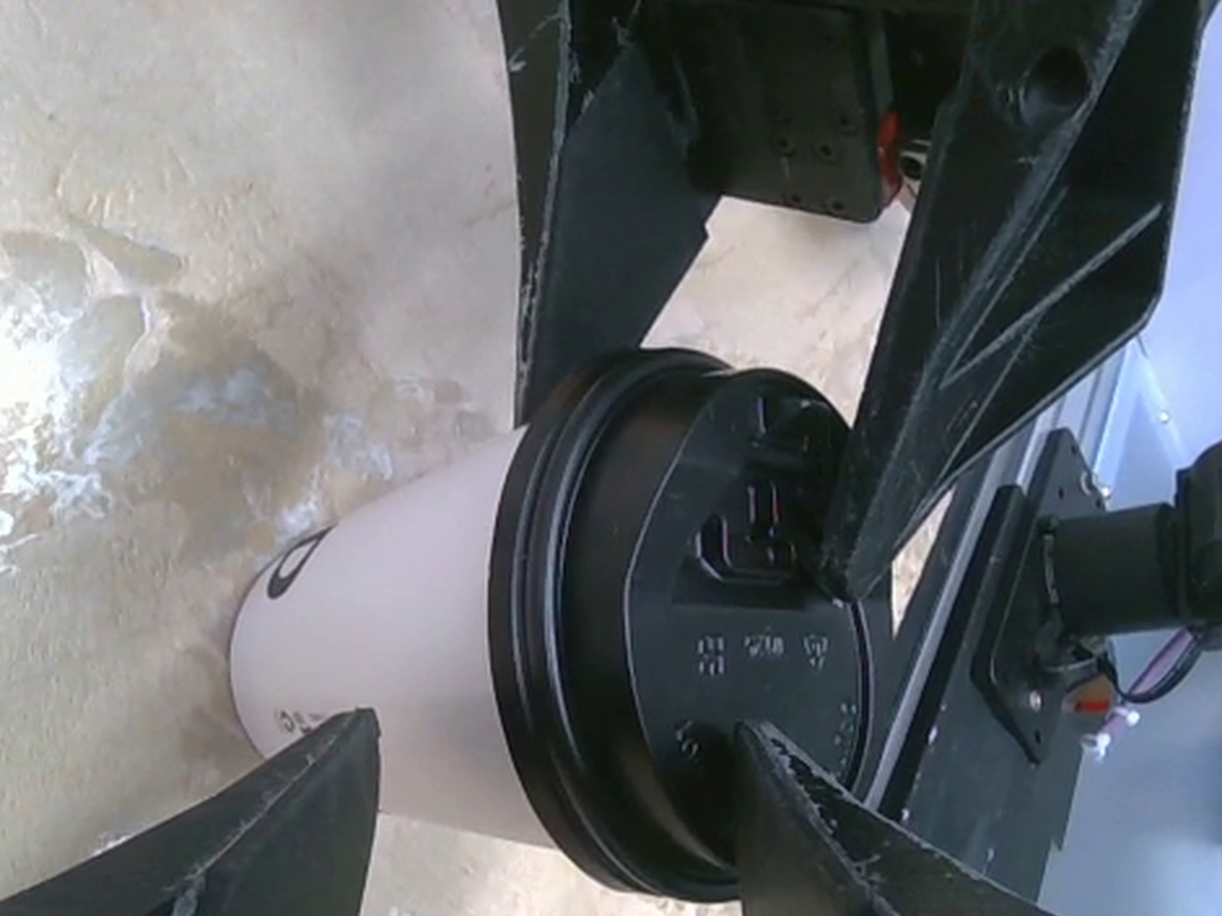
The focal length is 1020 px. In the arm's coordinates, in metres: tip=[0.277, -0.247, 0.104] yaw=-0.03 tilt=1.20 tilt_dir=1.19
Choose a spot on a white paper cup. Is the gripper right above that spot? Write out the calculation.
White paper cup: pixel (367, 613)
Where the gripper would land: (549, 743)
Offset right in the picture ≈ -0.012 m
Offset up in the picture ≈ 0.023 m
Picture right, in the arm's axes = (cos(yaw), sin(yaw)) = (cos(-0.03), sin(-0.03)) = (1.000, -0.030)
Picture up, in the arm's axes = (-sin(yaw), cos(yaw)) = (0.030, 1.000)
Move = offset right × picture right + offset up × picture up = -0.012 × (1.000, -0.030) + 0.023 × (0.030, 1.000) = (-0.011, 0.023) m
Target = tip + move = (0.277, -0.247) + (-0.011, 0.023) = (0.266, -0.224) m
Distance to move = √((-0.011)² + 0.023²) = 0.025 m
Lined up (within 0.02 m)? 0.025 ≥ 0.02, so no
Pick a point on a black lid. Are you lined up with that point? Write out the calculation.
Black lid: pixel (660, 608)
Where the gripper would land: (549, 743)
Offset right in the picture ≈ 0.000 m
Offset up in the picture ≈ 0.017 m
Picture right, in the arm's axes = (cos(yaw), sin(yaw)) = (cos(-0.03), sin(-0.03)) = (1.000, -0.030)
Picture up, in the arm's axes = (-sin(yaw), cos(yaw)) = (0.030, 1.000)
Move = offset right × picture right + offset up × picture up = 0.000 × (1.000, -0.030) + 0.017 × (0.030, 1.000) = (0.001, 0.017) m
Target = tip + move = (0.277, -0.247) + (0.001, 0.017) = (0.278, -0.230) m
Distance to move = √(0.001² + 0.017²) = 0.017 m
Lined up (within 0.02 m)? 0.017 < 0.02, so yes
